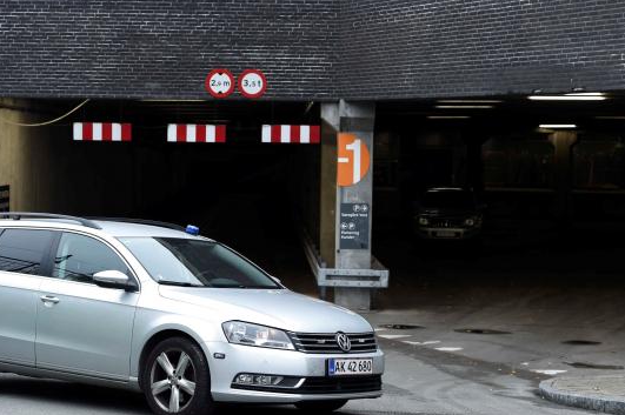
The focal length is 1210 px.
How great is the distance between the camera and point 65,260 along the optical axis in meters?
10.3

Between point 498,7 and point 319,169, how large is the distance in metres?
11.3

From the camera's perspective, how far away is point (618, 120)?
34086 mm

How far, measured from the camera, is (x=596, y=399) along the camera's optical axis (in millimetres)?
11865

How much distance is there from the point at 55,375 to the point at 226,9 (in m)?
13.0

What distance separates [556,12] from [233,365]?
10.0 m

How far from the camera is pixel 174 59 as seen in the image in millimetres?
22085

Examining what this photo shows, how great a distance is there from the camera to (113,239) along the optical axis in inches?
398

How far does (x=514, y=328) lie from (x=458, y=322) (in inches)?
43.9

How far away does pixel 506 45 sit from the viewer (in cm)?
1818

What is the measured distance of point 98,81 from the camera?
872 inches

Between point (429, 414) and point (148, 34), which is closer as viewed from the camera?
point (429, 414)

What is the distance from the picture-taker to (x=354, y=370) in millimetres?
9391

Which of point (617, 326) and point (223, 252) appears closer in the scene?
point (223, 252)

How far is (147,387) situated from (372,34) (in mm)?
12872

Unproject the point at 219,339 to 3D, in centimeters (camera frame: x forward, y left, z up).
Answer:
(903, 69, -99)

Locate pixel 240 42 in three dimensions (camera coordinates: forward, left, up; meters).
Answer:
(22.07, 1.31, 3.00)

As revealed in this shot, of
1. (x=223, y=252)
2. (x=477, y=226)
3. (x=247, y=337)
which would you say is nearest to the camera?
(x=247, y=337)

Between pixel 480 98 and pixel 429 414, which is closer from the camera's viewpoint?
pixel 429 414

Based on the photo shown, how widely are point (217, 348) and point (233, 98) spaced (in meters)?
13.5

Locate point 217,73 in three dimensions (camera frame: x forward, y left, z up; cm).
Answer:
(2213, 174, 245)

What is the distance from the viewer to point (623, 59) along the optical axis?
1596cm

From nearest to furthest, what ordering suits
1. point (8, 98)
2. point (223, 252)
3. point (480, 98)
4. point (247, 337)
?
point (247, 337) < point (223, 252) < point (480, 98) < point (8, 98)
